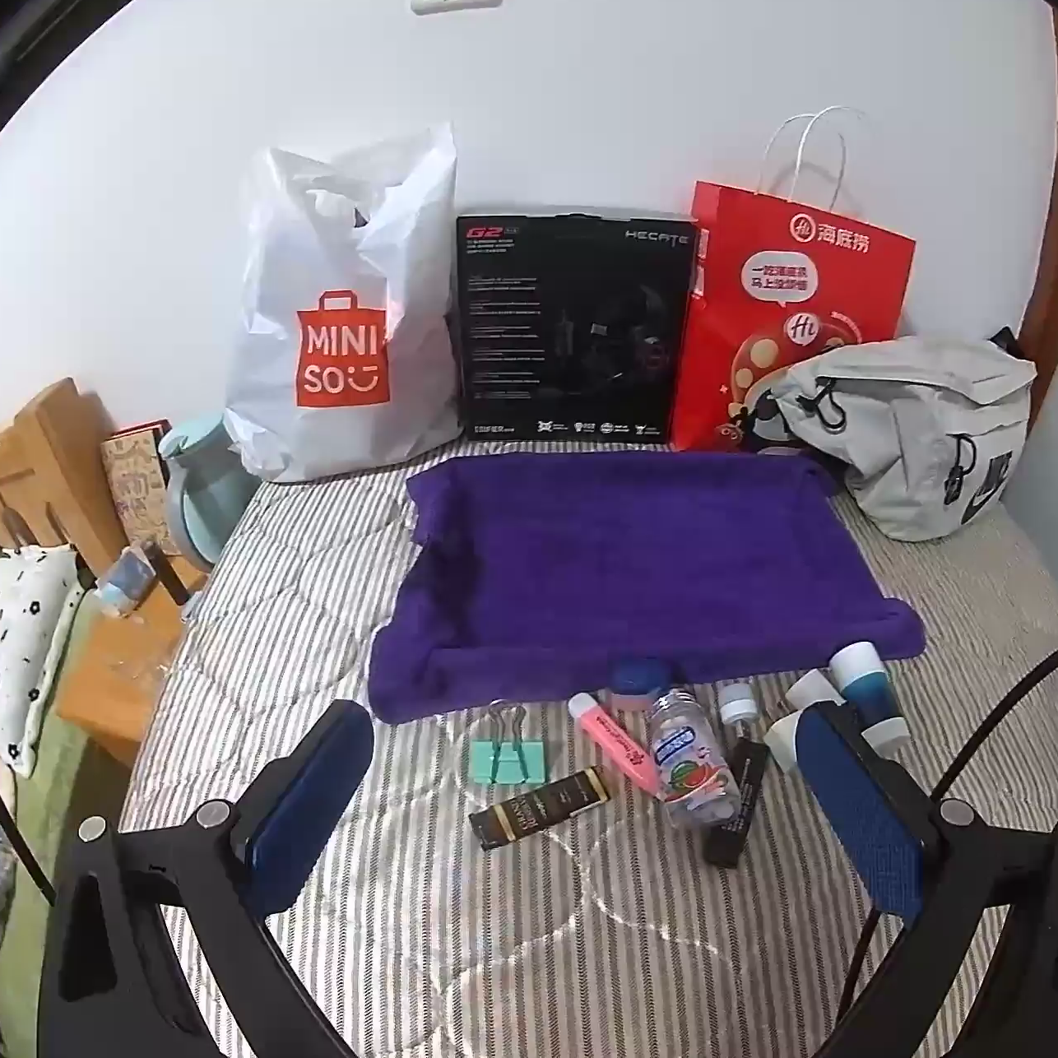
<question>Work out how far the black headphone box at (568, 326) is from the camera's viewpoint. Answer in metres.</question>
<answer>0.430 m</answer>
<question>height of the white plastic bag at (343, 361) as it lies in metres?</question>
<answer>0.307 m</answer>
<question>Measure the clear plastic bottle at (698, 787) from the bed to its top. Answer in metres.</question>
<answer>0.046 m</answer>
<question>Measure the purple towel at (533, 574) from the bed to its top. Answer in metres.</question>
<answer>0.042 m</answer>
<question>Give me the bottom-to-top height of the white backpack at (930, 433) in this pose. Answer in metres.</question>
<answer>0.174 m</answer>
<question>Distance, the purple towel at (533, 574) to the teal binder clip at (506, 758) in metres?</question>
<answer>0.146 m</answer>
